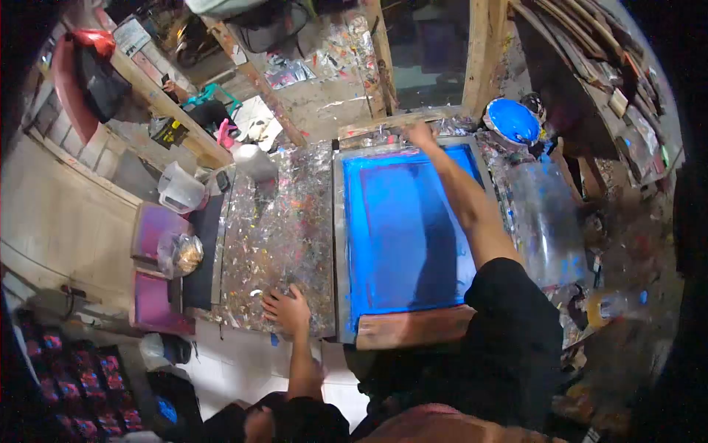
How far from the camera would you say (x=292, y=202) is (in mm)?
695

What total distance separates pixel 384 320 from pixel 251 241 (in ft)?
1.549

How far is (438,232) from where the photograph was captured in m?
0.547

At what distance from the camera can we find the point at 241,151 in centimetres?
62.3

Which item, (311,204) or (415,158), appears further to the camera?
(311,204)

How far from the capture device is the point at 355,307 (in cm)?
53.4

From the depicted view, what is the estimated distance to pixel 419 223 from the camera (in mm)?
572

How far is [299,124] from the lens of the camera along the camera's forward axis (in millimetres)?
744

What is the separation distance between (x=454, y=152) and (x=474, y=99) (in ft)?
1.075

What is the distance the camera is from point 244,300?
62.1cm

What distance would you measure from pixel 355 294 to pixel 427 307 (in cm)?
18.0

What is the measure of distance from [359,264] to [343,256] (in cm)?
4.8

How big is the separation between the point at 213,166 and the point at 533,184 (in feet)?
3.738

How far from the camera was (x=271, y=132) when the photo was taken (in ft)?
5.596

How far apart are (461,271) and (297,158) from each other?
0.620m

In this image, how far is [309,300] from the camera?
1.895 ft

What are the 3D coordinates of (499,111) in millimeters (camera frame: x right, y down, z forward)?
(510, -361, 560)

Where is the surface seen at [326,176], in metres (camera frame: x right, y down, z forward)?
(-0.062, -0.136, 0.698)

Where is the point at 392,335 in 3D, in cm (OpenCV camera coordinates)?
(10.1, 25.0, 43.8)
